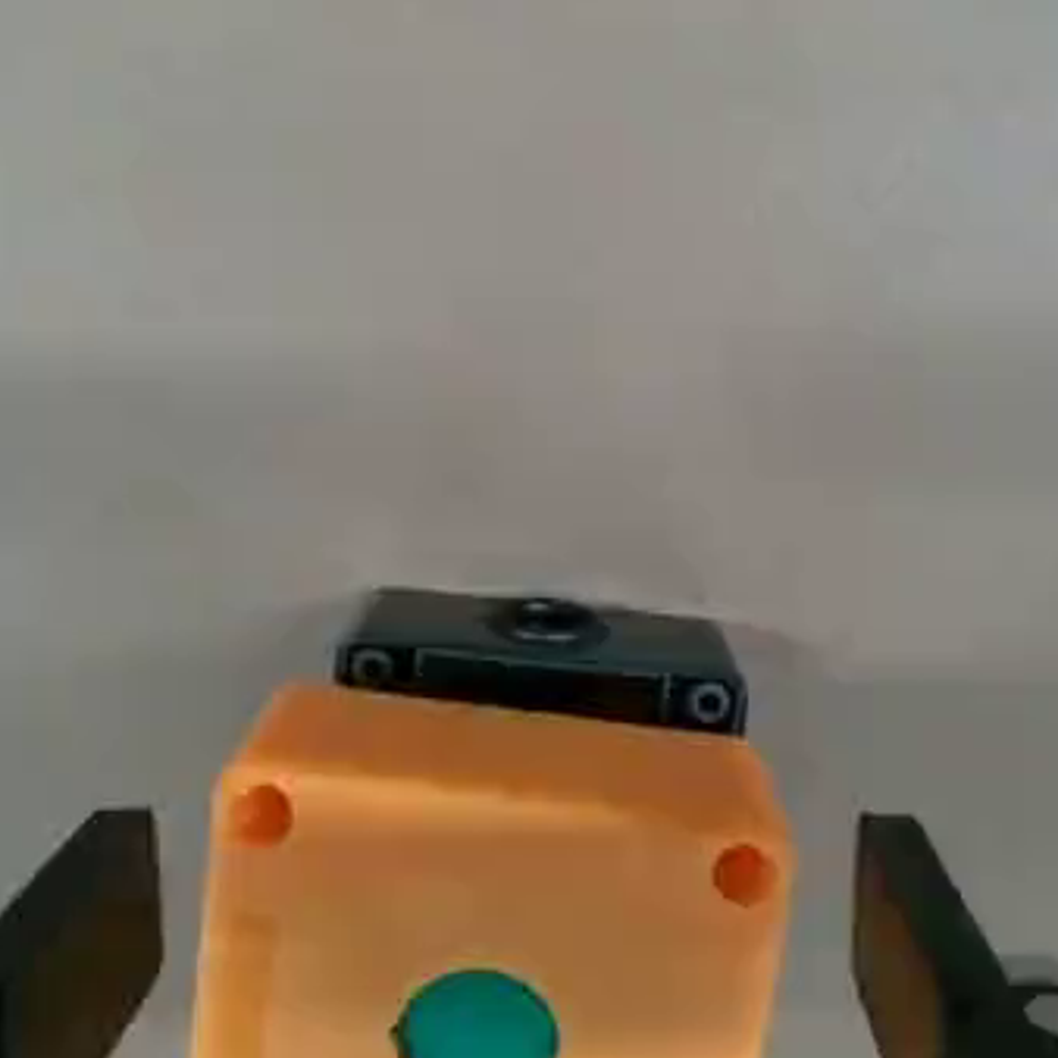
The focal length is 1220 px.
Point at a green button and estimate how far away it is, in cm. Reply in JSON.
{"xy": [483, 1043], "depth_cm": 15.6}
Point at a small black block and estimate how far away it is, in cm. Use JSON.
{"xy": [539, 658], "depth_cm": 20.3}
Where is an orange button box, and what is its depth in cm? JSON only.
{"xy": [496, 928], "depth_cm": 15.5}
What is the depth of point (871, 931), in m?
0.129
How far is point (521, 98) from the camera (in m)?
0.222
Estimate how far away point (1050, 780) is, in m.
0.238
